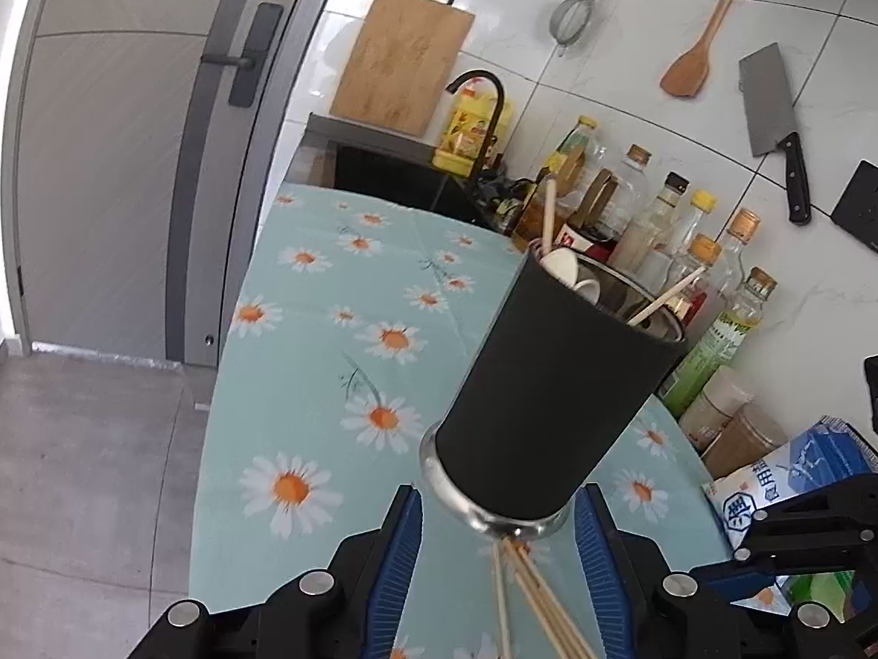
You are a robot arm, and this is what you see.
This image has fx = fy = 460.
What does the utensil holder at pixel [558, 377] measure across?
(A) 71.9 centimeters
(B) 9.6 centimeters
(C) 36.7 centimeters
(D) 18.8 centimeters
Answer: B
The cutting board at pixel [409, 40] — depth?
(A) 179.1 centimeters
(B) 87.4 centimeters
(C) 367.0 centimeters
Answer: B
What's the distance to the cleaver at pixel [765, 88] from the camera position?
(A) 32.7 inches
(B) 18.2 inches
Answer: B
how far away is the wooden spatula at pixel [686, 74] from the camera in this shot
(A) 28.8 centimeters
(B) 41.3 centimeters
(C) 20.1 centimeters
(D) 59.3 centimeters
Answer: D
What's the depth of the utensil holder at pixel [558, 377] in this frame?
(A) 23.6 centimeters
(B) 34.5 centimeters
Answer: A
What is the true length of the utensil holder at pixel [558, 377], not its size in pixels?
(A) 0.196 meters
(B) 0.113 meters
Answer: A
